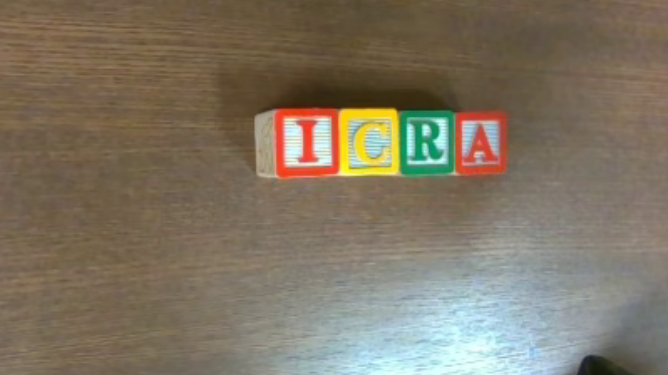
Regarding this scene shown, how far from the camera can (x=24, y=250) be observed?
219mm

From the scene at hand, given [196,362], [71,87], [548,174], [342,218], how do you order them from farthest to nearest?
[548,174] → [342,218] → [196,362] → [71,87]

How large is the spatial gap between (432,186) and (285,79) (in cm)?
10.0

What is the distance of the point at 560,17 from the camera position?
33.3cm

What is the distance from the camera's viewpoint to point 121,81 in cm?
23.3

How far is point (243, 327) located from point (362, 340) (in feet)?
0.22

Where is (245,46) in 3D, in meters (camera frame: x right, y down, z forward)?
(-0.042, -0.067, 0.256)

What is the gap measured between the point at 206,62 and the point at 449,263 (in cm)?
16.9

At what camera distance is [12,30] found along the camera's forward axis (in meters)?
0.21

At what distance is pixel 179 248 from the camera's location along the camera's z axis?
24.7cm

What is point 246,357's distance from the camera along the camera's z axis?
0.861 feet

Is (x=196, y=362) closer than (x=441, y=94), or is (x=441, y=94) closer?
(x=196, y=362)

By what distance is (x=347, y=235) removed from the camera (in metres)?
0.28

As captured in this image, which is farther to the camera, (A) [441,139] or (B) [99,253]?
(A) [441,139]

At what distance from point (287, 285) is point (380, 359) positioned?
69 millimetres

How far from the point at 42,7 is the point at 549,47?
270mm

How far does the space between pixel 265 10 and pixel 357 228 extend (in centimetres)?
11.7

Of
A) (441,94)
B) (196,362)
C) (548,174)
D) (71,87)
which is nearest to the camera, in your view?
(71,87)

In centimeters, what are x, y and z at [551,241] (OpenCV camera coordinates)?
(12.8, 3.3, 33.8)

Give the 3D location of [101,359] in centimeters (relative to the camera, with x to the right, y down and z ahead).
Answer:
(-10.6, 7.8, 23.3)

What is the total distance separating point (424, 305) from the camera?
0.994 ft

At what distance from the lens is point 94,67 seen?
228 millimetres

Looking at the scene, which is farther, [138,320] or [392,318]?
[392,318]
